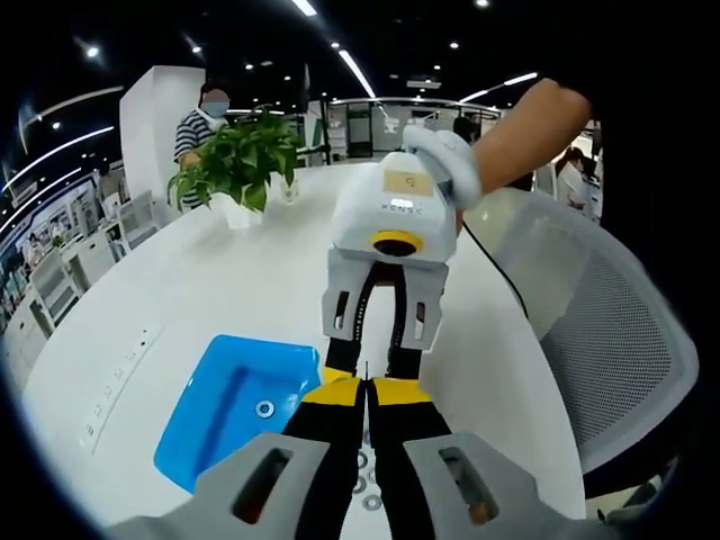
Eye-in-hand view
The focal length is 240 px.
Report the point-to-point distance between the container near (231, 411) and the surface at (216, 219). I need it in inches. 29.8
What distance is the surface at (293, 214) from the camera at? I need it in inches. 27.2
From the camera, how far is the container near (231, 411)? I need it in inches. 7.3
